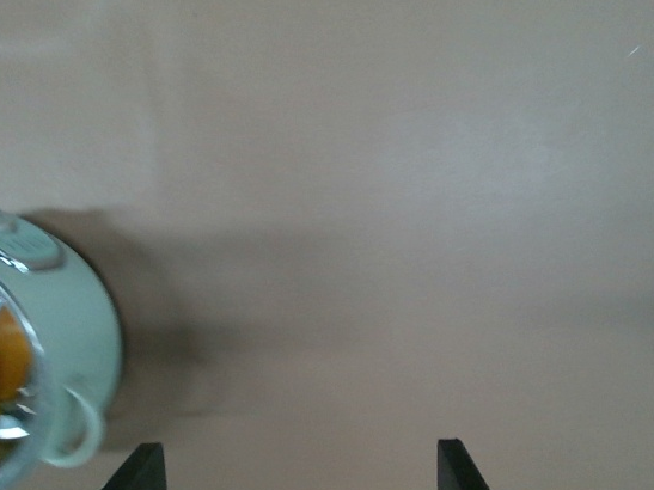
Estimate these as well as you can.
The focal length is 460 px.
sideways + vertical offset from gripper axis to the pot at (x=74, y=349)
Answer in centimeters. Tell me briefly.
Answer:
You'd move 20.5 cm left and 2.5 cm down.
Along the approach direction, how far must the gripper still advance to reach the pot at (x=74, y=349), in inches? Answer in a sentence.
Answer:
The forward distance from the fingertips along the gripper's pointing direction to the pot at (x=74, y=349) is 8.8 in.
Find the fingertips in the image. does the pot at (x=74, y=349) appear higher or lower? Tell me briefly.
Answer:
The pot at (x=74, y=349) is higher in the image.
